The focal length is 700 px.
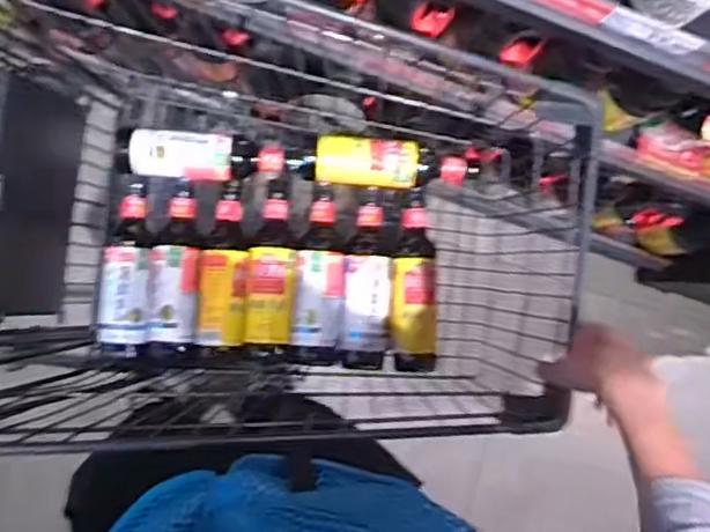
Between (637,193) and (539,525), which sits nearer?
(637,193)

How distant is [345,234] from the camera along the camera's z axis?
0.97 m

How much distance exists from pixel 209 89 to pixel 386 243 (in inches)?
13.05

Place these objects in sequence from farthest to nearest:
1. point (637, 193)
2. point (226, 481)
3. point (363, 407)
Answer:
point (637, 193), point (363, 407), point (226, 481)

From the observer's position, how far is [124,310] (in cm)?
94.4

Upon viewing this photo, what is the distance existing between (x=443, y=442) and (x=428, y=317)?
58.1cm

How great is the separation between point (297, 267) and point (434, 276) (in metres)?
0.18

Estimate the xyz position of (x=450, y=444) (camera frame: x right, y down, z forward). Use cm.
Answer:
(19.4, 36.3, 142.9)

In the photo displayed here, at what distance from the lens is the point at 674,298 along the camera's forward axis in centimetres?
157.5

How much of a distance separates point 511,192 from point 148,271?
510mm

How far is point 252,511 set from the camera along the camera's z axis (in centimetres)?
53.6

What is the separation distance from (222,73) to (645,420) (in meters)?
0.71

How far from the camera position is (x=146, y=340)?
941mm

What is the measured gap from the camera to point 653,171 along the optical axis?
1002mm

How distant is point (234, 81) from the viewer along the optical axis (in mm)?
990

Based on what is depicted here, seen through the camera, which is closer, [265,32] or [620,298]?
[265,32]

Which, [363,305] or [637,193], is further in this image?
[637,193]

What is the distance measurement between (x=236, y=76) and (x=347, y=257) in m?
0.30

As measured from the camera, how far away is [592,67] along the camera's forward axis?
33.36 inches

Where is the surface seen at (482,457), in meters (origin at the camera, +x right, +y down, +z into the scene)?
(0.258, 0.386, 1.419)

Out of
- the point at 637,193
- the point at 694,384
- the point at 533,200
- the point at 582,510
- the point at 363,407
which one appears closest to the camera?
the point at 363,407

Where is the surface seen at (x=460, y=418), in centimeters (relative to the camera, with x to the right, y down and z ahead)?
(10.8, 15.6, 72.0)

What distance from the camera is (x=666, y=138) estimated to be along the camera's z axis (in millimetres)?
977
